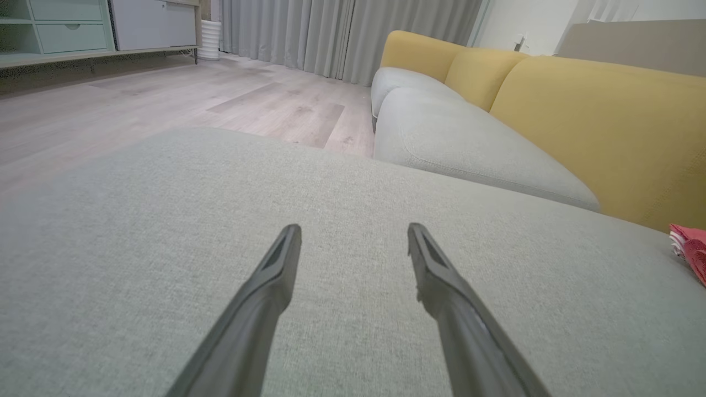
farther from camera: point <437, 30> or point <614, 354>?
point <437, 30>

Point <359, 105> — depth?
2454 millimetres

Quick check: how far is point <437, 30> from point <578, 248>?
3649 millimetres

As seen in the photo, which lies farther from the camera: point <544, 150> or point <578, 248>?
point <544, 150>

